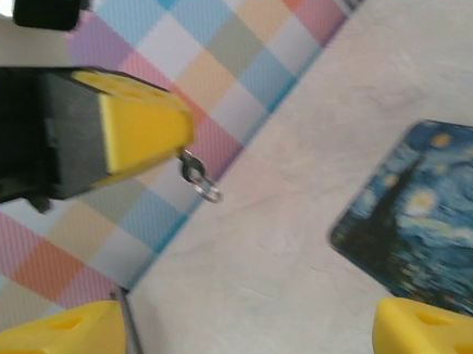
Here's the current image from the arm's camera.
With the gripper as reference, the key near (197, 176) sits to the left.
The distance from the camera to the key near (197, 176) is 20 centimeters.
